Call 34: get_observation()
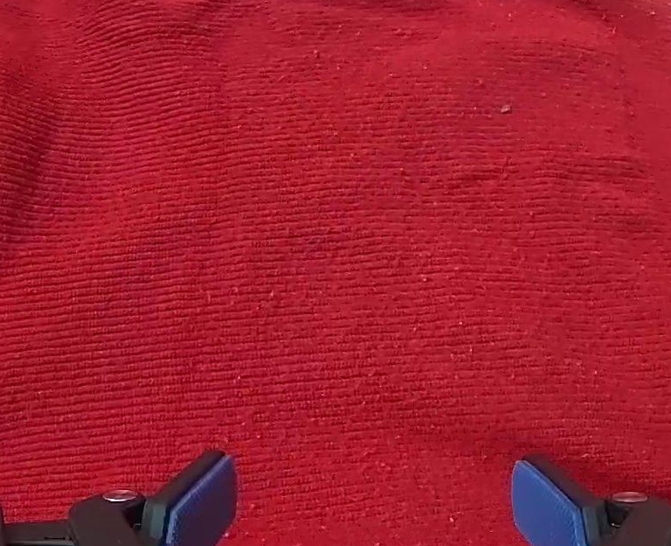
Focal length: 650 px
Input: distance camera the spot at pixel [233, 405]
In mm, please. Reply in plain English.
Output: 343 mm from the camera.
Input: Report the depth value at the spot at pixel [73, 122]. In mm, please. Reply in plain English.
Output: Around 408 mm.
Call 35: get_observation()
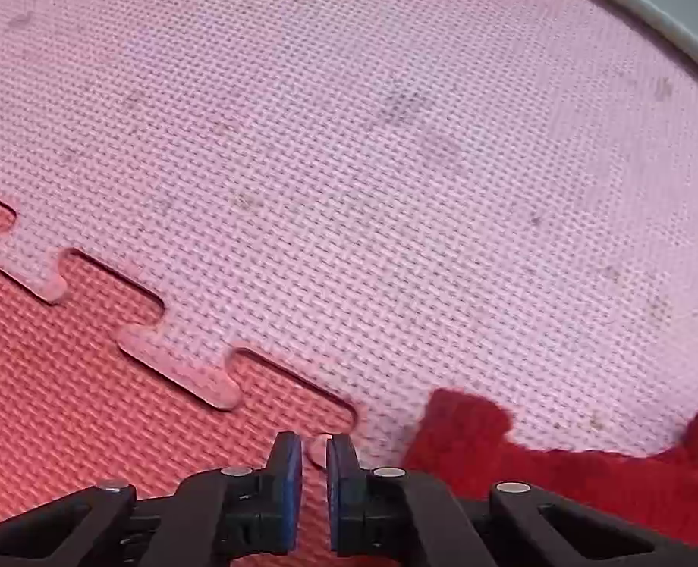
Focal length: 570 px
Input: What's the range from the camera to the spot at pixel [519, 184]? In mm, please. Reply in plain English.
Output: Around 208 mm.
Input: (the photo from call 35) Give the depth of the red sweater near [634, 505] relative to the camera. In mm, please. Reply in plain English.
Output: Depth: 142 mm.
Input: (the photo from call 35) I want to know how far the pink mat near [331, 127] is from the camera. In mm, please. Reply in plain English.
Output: Maybe 206 mm.
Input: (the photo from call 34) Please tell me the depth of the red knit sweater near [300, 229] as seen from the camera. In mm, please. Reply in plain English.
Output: I'd say 380 mm.
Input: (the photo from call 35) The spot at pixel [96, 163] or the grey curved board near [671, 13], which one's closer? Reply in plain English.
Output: the spot at pixel [96, 163]
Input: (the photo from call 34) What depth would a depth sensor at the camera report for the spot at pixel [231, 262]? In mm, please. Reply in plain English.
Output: The depth is 373 mm.
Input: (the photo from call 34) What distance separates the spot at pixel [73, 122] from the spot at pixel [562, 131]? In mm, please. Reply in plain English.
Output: Best guess: 329 mm.
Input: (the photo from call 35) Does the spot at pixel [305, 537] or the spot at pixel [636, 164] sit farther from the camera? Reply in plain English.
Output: The spot at pixel [636, 164], by depth.
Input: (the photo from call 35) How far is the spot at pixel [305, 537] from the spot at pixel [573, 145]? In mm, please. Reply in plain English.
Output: My estimate is 178 mm.
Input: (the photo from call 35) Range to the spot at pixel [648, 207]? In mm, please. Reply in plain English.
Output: The camera is 213 mm from the spot at pixel [648, 207].
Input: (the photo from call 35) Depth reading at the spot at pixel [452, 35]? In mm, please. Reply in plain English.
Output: Depth: 228 mm.
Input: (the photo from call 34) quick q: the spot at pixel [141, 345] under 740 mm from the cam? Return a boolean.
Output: true
